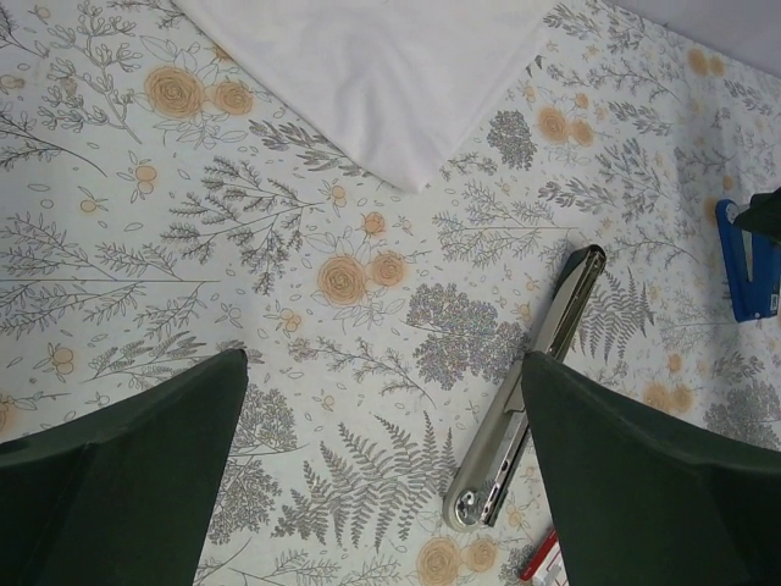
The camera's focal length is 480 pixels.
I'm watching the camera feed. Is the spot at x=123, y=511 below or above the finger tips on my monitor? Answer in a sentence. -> The spot at x=123, y=511 appears below the finger tips in the photo.
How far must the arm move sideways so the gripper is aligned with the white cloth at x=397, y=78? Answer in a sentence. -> The side-to-side move that centers the gripper on the white cloth at x=397, y=78 is 0.8 cm right.
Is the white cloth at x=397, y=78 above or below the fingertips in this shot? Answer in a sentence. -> In the shot, the white cloth at x=397, y=78 is above the fingertips.
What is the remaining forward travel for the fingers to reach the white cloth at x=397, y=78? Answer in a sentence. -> For the fingertips to be even with the white cloth at x=397, y=78, the arm must advance 31.6 cm.
